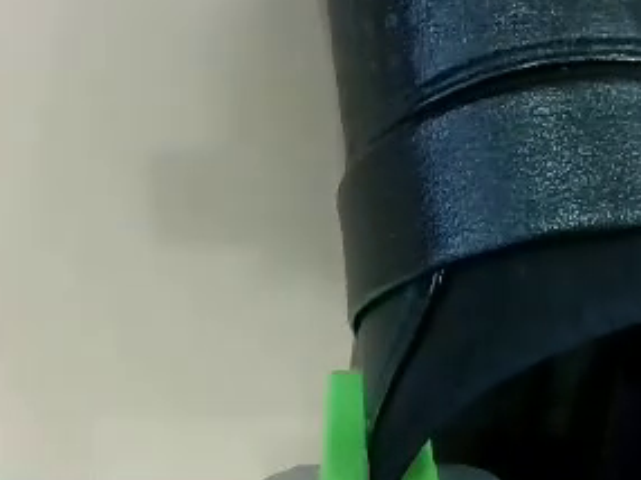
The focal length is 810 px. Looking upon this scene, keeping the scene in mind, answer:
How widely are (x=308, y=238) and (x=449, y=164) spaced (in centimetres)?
13.4

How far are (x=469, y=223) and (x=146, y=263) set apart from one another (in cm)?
15.6

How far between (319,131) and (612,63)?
0.408ft

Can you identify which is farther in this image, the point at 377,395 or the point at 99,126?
the point at 99,126

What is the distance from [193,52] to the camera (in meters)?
0.208

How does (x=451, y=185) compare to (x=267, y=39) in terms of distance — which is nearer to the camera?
(x=451, y=185)

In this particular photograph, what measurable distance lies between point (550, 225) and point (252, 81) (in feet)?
0.431

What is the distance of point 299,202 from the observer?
0.755 feet

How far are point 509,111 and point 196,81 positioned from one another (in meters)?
0.127

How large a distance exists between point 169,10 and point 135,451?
0.156 meters

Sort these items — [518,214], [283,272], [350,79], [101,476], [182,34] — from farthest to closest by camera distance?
[101,476], [283,272], [182,34], [350,79], [518,214]

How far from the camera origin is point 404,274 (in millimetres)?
107

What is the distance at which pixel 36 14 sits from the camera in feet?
0.660

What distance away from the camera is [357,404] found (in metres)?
0.132

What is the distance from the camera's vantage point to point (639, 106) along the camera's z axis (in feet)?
0.321

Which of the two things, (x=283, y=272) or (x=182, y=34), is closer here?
(x=182, y=34)

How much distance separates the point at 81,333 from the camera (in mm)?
251

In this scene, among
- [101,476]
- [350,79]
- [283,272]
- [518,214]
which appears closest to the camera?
[518,214]

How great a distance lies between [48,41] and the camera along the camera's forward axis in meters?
0.205

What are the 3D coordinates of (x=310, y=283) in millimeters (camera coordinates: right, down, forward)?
(-3, 13, 243)

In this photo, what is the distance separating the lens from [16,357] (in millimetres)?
256

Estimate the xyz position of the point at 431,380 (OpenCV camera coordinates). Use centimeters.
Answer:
(1.4, 1.8, 10.4)

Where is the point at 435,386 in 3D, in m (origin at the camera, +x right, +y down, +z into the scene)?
(0.015, 0.019, 0.103)
